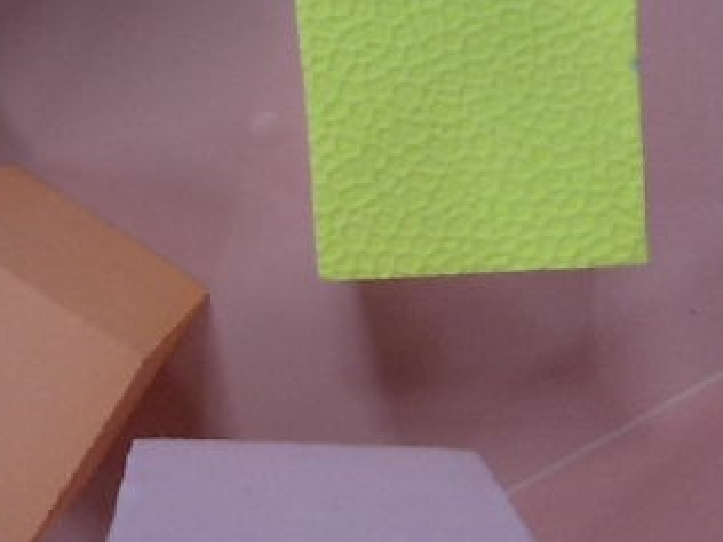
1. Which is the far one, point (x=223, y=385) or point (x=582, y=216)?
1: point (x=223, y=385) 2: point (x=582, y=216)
1
